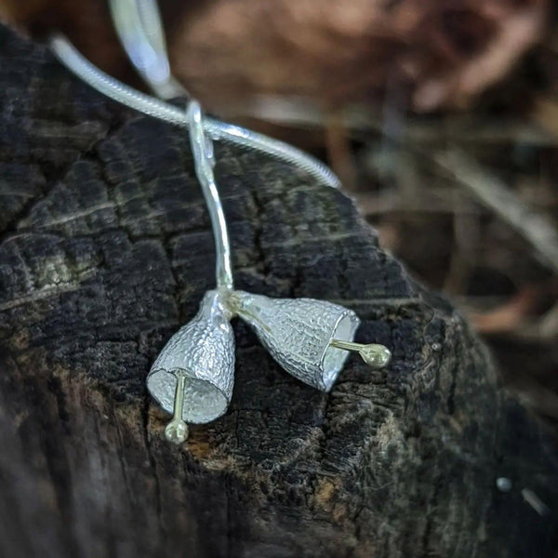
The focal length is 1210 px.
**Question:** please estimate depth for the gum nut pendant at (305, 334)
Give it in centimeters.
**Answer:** Approx. 11.3 cm

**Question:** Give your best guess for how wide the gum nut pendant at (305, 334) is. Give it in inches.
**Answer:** Approx. 0.3 in

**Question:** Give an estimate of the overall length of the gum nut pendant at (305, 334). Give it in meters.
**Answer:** Approx. 0.015 m

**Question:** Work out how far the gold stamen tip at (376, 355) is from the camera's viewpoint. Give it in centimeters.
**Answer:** Approx. 10.9 cm

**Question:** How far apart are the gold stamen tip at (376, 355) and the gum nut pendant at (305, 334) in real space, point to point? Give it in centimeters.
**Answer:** Approx. 0.8 cm

